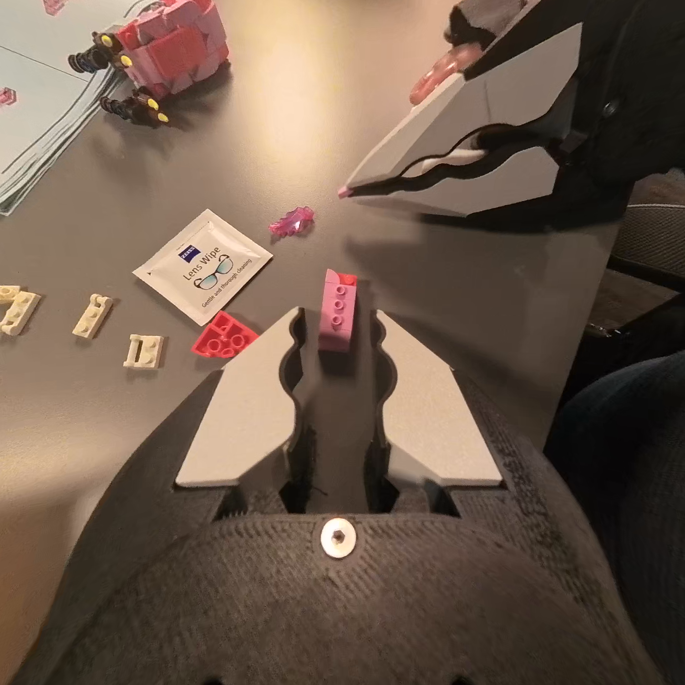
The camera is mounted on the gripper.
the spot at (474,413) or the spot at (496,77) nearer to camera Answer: spot at (474,413)
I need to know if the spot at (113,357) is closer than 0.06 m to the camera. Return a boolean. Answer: false
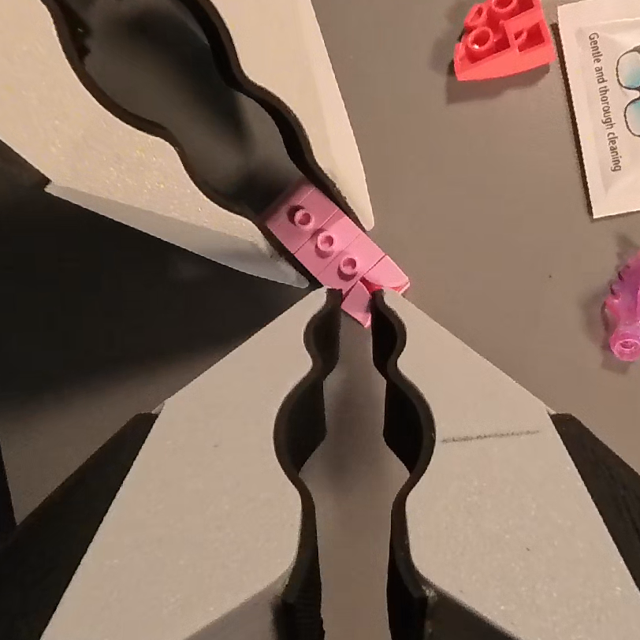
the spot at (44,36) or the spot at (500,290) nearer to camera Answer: spot at (44,36)
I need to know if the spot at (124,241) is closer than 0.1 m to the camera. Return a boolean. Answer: false
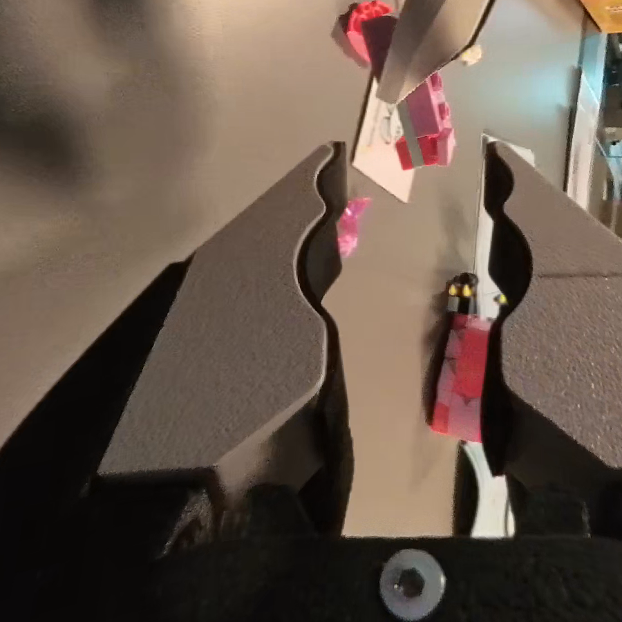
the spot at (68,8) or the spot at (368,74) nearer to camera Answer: spot at (68,8)
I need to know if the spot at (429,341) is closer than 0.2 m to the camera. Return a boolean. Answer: false
